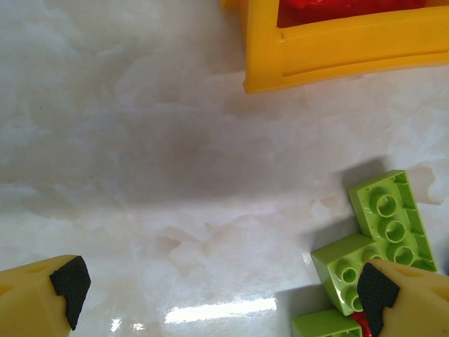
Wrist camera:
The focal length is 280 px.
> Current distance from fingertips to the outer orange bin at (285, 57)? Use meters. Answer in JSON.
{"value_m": 0.090}
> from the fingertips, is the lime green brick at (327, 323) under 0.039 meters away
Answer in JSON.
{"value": false}
